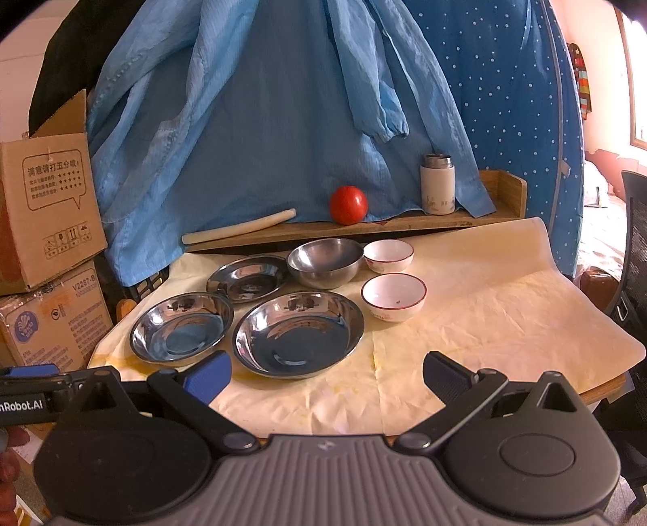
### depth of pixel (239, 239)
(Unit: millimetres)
541

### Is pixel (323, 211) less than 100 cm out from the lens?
yes

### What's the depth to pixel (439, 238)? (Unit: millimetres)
508

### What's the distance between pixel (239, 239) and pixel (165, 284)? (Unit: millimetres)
170

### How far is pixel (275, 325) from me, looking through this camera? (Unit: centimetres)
37.3

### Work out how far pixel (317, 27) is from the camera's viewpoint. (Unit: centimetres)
36.3

